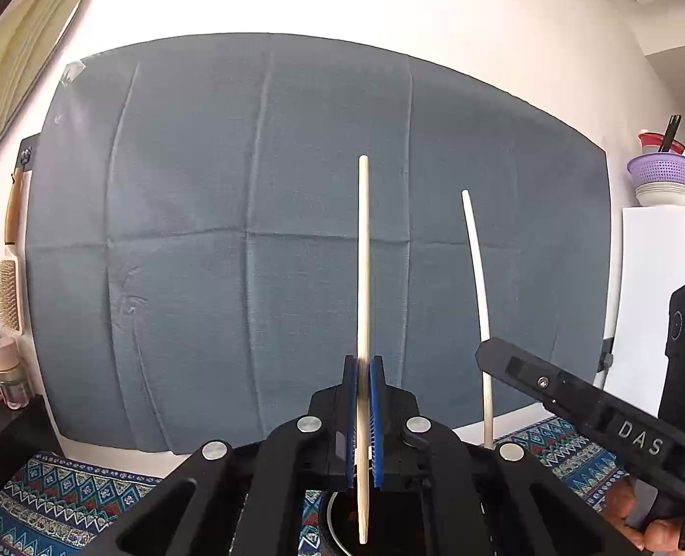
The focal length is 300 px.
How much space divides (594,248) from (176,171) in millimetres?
794

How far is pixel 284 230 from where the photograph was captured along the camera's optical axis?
353 millimetres

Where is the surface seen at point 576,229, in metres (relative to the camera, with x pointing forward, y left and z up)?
(0.484, -0.478, 0.108)

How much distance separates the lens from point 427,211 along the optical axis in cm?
39.5

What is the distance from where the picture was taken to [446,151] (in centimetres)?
39.7

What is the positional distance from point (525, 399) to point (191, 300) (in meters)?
0.60

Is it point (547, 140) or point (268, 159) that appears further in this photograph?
point (547, 140)

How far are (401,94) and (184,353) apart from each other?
0.46 m

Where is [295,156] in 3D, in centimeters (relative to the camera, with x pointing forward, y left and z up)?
(35.0, 5.9, 14.9)

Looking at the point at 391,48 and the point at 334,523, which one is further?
the point at 391,48

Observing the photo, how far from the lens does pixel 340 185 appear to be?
1.198 feet

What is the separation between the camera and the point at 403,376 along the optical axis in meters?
0.41

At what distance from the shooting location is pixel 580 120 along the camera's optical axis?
1.566 feet

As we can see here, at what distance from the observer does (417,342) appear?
15.98 inches

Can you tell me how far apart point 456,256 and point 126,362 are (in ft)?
1.58

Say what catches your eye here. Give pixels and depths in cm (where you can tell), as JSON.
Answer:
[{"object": "wall cloth", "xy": [214, 216], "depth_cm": 33.2}, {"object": "tablecloth", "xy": [67, 501]}]

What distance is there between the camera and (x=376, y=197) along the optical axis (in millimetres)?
377

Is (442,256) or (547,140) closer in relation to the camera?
(442,256)
